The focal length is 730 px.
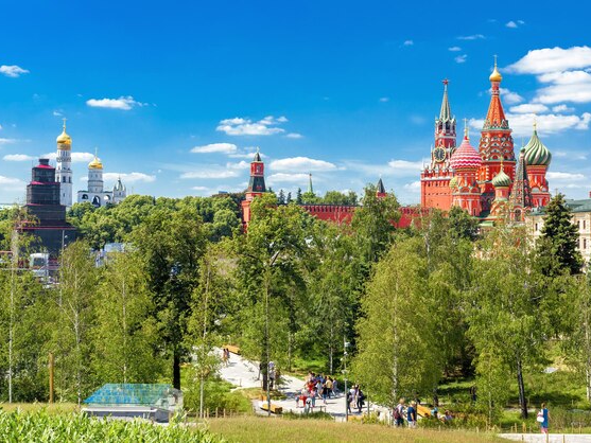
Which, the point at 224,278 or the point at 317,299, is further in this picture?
the point at 317,299

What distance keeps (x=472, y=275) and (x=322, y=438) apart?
15.2 metres

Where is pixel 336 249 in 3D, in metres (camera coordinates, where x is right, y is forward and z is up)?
(2.80, 49.41, -1.91)

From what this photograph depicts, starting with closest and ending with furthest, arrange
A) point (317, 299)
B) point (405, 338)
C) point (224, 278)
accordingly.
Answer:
1. point (405, 338)
2. point (224, 278)
3. point (317, 299)

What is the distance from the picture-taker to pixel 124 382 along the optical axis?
107ft

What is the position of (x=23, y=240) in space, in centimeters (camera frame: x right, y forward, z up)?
(-1249, 3340, -85)

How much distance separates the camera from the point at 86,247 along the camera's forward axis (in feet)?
158

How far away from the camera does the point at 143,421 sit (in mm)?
19706

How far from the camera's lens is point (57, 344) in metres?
34.0

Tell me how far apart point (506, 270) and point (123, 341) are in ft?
59.2

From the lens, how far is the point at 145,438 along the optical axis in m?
17.4

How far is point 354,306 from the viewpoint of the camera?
46.1 meters

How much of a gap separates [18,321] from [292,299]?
14645mm

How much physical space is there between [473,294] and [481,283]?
62 cm

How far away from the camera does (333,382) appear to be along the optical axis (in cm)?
4003

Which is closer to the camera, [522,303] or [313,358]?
[522,303]

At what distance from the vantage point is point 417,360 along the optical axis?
32092mm

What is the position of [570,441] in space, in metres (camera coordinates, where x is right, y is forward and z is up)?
(10.34, 27.54, -8.28)

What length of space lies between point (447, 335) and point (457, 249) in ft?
30.4

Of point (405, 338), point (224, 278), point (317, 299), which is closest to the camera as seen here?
point (405, 338)

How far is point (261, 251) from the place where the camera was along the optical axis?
39.4m

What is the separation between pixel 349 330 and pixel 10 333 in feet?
66.0
